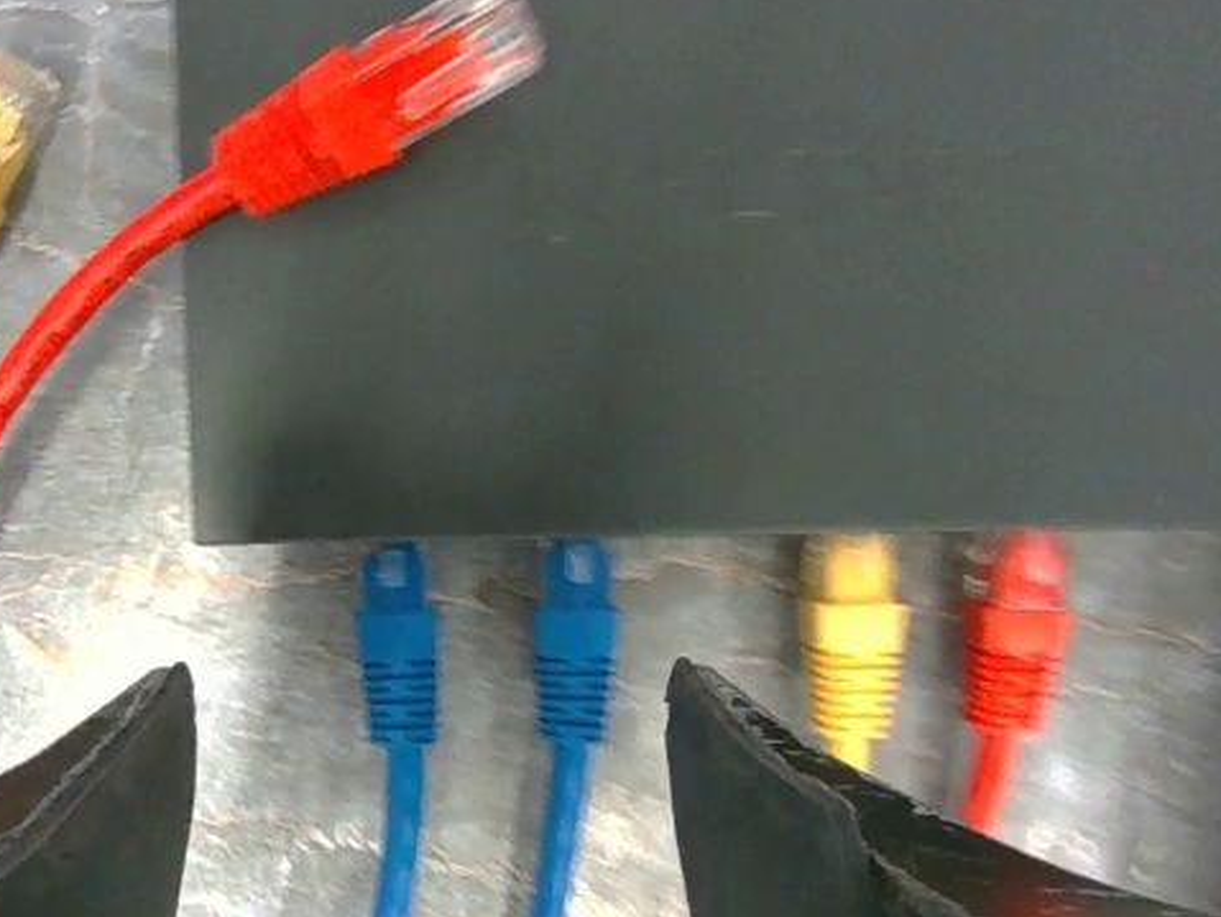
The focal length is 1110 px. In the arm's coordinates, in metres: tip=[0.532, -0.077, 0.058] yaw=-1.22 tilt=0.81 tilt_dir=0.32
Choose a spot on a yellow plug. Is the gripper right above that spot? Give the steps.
Yellow plug: at (849, 568)
Where the gripper would land: (430, 666)
Offset right in the picture ~ 0.064 m
Offset up in the picture ~ 0.015 m
Picture right, in the arm's axes = (cos(yaw), sin(yaw)) = (cos(-1.22), sin(-1.22)) = (0.344, -0.939)
Picture up, in the arm's axes = (-sin(yaw), cos(yaw)) = (0.939, 0.344)
Move = offset right * picture right + offset up * picture up = 0.064 * (0.344, -0.939) + 0.015 * (0.939, 0.344) = (0.036, -0.055) m
Goal = tip + move = (0.532, -0.077) + (0.036, -0.055) = (0.568, -0.132) m
Length of the move = sqrt(0.036**2 + (-0.055)**2) = 0.066 m
Lined up (within 0.02 m)? 0.066 >= 0.02, so no
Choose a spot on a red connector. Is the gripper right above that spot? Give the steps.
Red connector: at (1015, 611)
Where the gripper would land: (430, 666)
Offset right in the picture ~ 0.092 m
Offset up in the picture ~ 0.008 m
Picture right, in the arm's axes = (cos(yaw), sin(yaw)) = (cos(-1.22), sin(-1.22)) = (0.344, -0.939)
Picture up, in the arm's axes = (-sin(yaw), cos(yaw)) = (0.939, 0.344)
Move = offset right * picture right + offset up * picture up = 0.092 * (0.344, -0.939) + 0.008 * (0.939, 0.344) = (0.039, -0.084) m
Goal = tip + move = (0.532, -0.077) + (0.039, -0.084) = (0.571, -0.161) m
Length of the move = sqrt(0.039**2 + (-0.084)**2) = 0.093 m
Lined up (within 0.02 m)? 0.093 >= 0.02, so no
